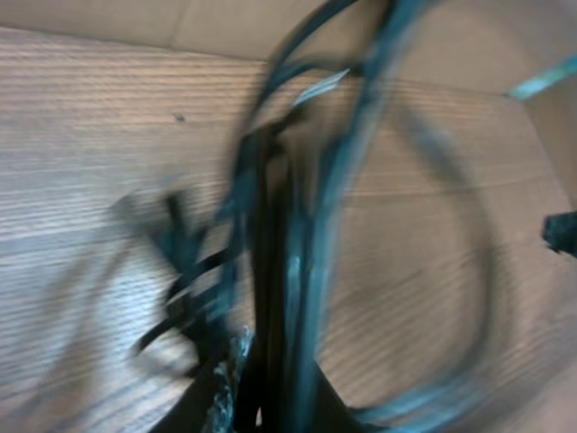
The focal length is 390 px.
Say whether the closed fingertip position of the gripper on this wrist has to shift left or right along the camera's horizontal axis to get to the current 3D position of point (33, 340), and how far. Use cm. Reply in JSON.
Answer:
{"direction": "left", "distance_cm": 14.5}

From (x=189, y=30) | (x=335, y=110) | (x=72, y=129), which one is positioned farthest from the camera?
(x=335, y=110)

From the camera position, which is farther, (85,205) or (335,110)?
(335,110)

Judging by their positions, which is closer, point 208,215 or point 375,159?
point 208,215

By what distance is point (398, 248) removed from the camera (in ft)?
1.423

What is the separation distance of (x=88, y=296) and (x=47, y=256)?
0.036m

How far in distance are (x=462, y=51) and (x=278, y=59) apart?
0.279 meters

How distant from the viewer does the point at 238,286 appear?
0.308 meters

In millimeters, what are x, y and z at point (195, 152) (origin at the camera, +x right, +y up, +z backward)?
(-79, 55, -329)

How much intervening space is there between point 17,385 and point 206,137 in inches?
8.83

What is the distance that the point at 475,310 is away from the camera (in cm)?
47.4

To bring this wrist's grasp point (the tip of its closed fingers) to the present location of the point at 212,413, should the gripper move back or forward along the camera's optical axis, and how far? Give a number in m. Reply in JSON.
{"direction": "back", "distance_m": 0.037}

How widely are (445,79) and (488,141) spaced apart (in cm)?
12.8

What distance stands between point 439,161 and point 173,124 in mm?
373

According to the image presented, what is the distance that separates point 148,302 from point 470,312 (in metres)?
0.374

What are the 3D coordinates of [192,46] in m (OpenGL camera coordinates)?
(-0.089, 0.159, -0.360)

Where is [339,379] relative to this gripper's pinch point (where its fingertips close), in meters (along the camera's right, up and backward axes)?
(0.049, -0.105, -0.238)

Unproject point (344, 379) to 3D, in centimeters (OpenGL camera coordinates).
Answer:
(4.7, -13.9, -33.6)

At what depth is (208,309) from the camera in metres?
0.289

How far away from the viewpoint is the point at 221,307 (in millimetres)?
295

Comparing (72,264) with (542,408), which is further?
(542,408)

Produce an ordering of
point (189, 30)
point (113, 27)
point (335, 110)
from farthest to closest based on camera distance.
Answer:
point (335, 110)
point (189, 30)
point (113, 27)

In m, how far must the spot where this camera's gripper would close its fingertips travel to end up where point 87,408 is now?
0.191

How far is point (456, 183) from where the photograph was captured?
1.802 ft

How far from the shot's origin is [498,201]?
0.600 meters

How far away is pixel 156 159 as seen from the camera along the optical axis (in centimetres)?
30.6

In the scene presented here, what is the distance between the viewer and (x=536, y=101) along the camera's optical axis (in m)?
0.786
